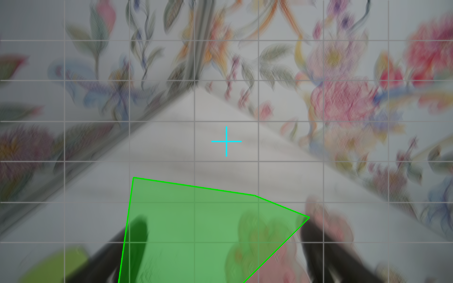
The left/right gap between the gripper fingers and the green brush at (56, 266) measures twenty centimetres left.
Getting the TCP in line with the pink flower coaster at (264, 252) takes seven centimetres right and twenty-one centimetres down.
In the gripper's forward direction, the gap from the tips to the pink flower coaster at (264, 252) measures ten centimetres.
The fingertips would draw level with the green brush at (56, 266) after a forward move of five centimetres.
